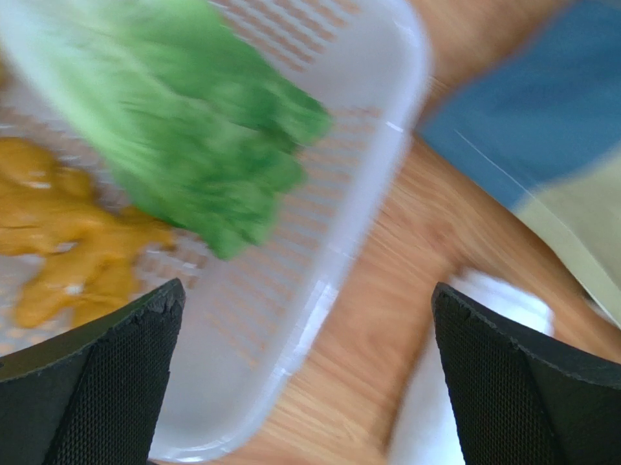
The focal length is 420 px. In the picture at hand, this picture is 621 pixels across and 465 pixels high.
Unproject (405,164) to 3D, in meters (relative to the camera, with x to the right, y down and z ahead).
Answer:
(0.081, -0.058, 0.358)

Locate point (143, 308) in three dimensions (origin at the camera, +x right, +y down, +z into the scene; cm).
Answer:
(-4.5, 2.0, 11.2)

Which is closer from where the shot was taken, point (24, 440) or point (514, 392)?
point (24, 440)

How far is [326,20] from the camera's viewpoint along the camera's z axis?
0.224 m

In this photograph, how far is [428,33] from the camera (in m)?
0.340

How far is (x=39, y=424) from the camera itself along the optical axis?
69 mm

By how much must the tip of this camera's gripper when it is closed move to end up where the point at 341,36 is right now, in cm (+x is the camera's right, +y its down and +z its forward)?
(1.8, -12.8, 8.1)

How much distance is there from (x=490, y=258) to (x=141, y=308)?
36.2 centimetres

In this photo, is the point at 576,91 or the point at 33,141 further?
the point at 576,91

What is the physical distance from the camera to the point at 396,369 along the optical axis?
14.66 inches

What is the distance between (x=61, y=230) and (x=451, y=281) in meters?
0.301

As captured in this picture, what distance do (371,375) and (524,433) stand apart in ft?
0.961

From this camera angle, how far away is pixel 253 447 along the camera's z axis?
1.092 ft

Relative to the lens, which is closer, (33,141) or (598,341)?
(33,141)

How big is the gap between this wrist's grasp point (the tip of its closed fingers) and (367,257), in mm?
209

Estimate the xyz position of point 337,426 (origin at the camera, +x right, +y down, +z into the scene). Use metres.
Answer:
(0.024, 0.166, 0.357)

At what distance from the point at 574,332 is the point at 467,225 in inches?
7.65

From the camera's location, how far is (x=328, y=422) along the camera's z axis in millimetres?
353

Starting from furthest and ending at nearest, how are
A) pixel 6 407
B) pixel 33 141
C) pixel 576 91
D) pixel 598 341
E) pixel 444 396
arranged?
1. pixel 598 341
2. pixel 444 396
3. pixel 576 91
4. pixel 33 141
5. pixel 6 407

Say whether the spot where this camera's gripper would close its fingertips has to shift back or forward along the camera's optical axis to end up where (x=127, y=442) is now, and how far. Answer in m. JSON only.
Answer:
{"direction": "back", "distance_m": 0.047}

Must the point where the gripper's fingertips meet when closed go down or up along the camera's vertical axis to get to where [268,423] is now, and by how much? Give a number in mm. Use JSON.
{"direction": "down", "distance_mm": 134}

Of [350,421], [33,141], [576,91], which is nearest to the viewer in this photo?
[33,141]

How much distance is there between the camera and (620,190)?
0.305m

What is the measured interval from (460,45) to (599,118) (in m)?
0.125

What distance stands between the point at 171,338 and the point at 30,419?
6.8 centimetres

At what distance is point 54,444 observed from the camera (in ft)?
0.237

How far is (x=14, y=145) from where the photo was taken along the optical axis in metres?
0.224
